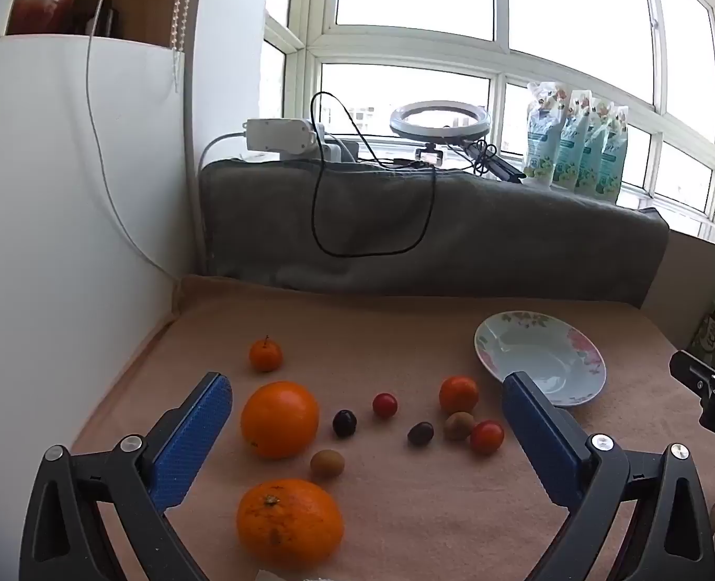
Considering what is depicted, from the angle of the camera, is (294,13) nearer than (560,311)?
No

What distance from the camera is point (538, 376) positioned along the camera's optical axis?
1.108ft

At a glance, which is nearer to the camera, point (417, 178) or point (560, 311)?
point (417, 178)

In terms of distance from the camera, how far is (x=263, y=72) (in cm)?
75.9

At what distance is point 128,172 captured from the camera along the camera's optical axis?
0.287 metres

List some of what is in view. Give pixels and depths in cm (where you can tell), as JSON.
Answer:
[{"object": "white panel", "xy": [59, 248]}, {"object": "small tangerine", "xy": [266, 355], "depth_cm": 34.3}]

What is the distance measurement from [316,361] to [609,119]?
746mm

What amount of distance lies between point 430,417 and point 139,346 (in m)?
0.361

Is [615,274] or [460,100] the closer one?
[615,274]

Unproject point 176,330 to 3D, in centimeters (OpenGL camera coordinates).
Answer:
(-25.1, -5.7, -39.3)

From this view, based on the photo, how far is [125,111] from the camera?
25.1cm

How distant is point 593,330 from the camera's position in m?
0.410

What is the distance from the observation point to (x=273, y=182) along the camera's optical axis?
418 millimetres

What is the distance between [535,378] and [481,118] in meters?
0.608

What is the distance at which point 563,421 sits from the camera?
72 millimetres

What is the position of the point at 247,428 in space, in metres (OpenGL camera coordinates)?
(-0.090, -0.113, -0.235)

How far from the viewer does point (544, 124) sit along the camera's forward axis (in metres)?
0.504

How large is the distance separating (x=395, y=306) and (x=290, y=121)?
0.995 ft
